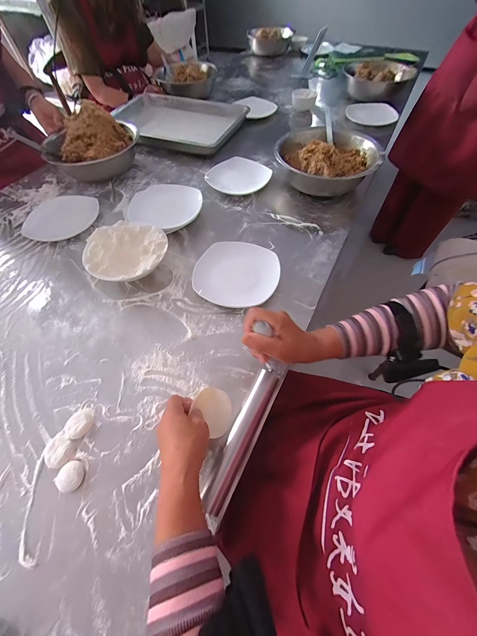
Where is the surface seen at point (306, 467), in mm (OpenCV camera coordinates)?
(95, 209, 347)

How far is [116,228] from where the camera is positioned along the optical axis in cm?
53.0

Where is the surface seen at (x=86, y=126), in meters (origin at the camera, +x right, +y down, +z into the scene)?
(-0.430, -0.543, 0.702)

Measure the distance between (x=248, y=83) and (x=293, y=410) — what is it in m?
1.421

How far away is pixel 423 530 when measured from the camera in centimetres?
15.8

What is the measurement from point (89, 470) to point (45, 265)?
1.548 feet

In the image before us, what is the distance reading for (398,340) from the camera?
0.362 m

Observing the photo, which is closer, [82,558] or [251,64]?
[82,558]

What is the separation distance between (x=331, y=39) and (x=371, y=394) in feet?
7.677

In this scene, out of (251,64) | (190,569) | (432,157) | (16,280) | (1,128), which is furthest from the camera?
(251,64)

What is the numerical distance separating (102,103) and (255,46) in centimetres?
96.8

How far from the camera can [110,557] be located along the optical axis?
1.022 feet

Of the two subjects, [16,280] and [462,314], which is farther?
[16,280]

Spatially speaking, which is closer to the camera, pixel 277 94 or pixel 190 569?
pixel 190 569

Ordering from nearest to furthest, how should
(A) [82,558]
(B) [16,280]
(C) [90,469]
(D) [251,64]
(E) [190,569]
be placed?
1. (E) [190,569]
2. (A) [82,558]
3. (C) [90,469]
4. (B) [16,280]
5. (D) [251,64]

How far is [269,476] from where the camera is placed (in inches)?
15.16

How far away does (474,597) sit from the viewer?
0.130 metres

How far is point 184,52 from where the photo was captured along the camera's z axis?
65.72 inches

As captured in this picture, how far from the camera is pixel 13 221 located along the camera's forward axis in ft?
2.208

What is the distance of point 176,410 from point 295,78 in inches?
66.70

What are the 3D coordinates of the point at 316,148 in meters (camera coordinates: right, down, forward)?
(0.208, -0.453, 0.662)

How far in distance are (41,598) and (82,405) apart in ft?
0.730

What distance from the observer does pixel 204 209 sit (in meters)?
0.678
